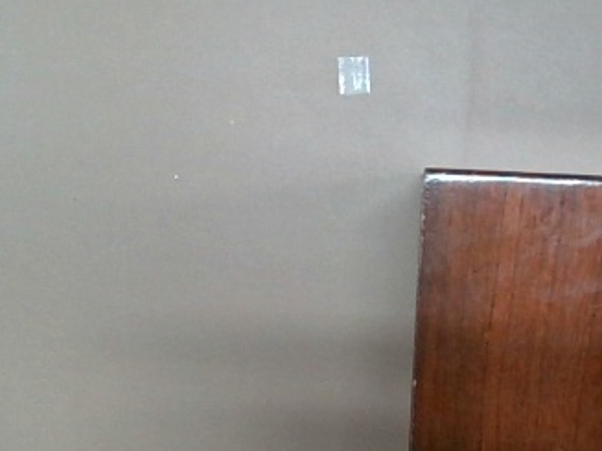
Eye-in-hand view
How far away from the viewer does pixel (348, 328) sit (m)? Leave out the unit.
0.588

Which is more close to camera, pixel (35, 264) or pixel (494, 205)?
pixel (494, 205)

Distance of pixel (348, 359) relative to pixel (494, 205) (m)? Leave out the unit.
0.266

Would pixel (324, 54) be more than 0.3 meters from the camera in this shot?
yep

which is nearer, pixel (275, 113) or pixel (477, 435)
pixel (477, 435)

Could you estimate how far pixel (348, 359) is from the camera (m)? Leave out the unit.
0.589

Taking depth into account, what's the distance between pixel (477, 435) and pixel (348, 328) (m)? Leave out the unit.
0.227

